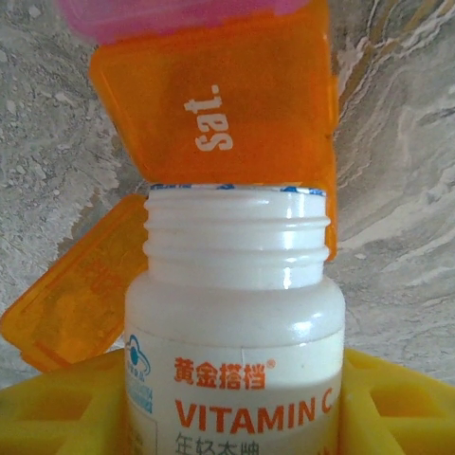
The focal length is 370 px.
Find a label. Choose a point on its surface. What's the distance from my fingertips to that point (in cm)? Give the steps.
Where the fingertips would meet: at (229, 368), depth: about 9.3 cm
Label: at (202, 400), depth: about 5.8 cm
Forward = object depth - fingertip depth = 5.8 - 9.3 = -3.5 cm
Right of the fingertips: about -0.5 cm
Down from the fingertips: about -0.8 cm
Distance = sqrt(forward^2 + right^2 + down^2) = sqrt((-3.5)^2 + (-0.5)^2 + (-0.8)^2) = 3.6 cm
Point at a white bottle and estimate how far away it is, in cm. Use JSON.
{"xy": [235, 315], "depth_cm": 5.8}
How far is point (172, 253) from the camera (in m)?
0.06
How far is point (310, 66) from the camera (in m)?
0.06
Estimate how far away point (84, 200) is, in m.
0.13
